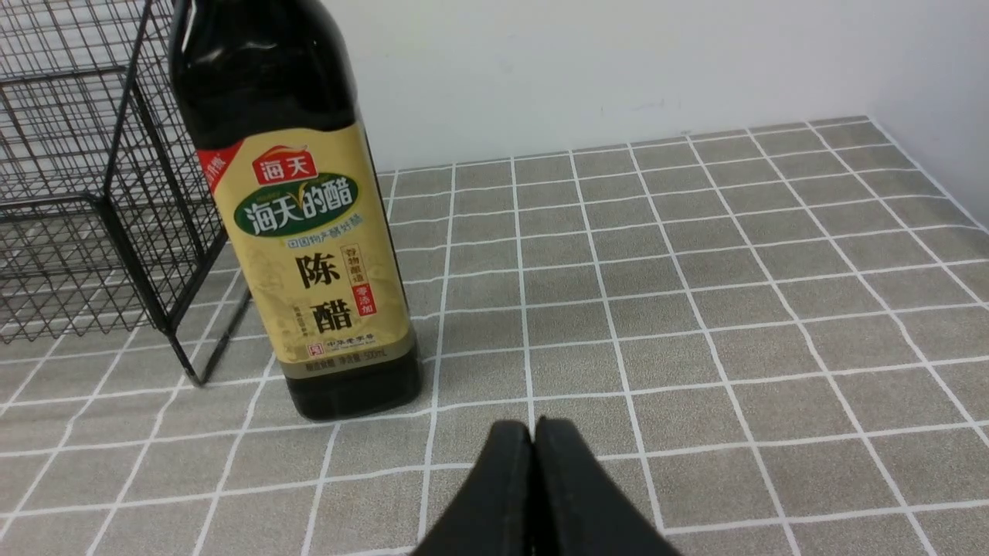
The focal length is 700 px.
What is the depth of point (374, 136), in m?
0.570
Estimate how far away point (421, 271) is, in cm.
46.4
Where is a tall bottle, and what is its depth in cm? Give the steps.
Location: (301, 232)
Opposite edges: (223, 222), (378, 179)
Size in pixels = √((378 - 223)² + (222 - 179)²) = 161 px
True size ≈ 6.7 cm
Distance from the camera = focal length · true size / size in pixels = 700 · 6.7 / 161 = 29.1 cm
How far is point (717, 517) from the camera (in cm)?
29.3
